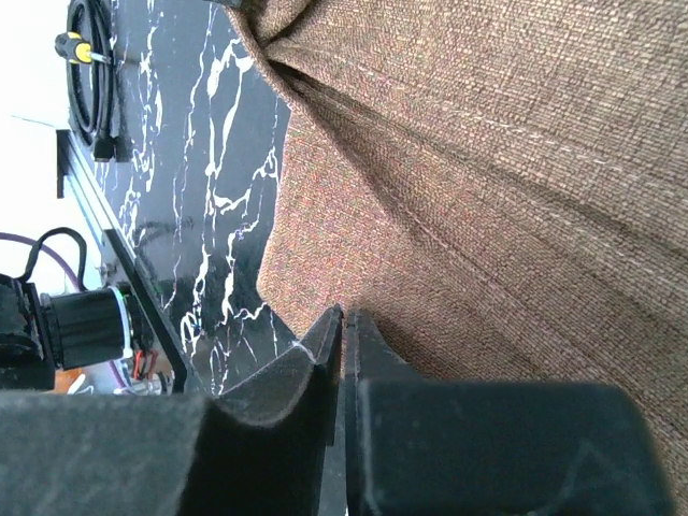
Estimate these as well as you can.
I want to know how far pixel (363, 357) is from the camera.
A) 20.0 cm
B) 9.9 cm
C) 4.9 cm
B

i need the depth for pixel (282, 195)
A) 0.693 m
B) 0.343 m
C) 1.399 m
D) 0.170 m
D

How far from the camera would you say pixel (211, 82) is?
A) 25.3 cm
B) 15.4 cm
A

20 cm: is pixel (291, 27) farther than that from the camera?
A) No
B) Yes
A

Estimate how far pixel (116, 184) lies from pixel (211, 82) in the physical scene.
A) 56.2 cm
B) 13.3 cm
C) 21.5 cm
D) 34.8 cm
C

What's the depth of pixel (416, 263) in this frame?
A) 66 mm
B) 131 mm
B

